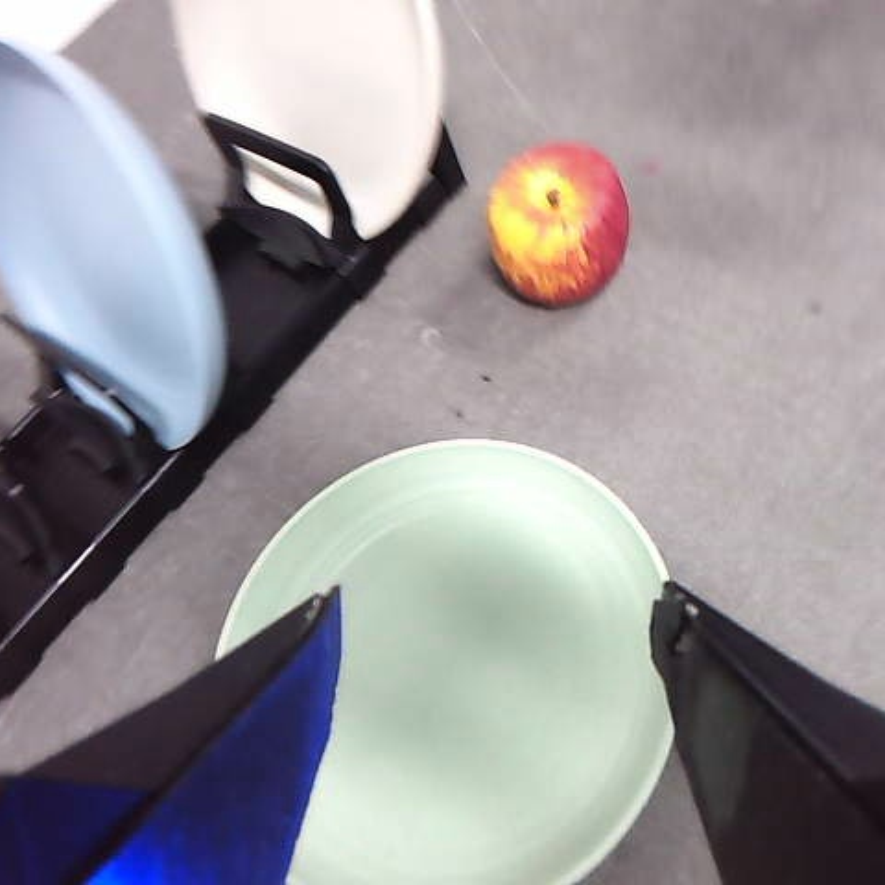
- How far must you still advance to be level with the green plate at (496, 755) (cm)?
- 15.7 centimeters
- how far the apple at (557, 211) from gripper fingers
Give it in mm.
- 294 millimeters
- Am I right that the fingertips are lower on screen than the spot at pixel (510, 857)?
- no
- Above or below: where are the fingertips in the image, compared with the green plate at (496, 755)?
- above
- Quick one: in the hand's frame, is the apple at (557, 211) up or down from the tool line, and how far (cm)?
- up: 3.7 centimeters
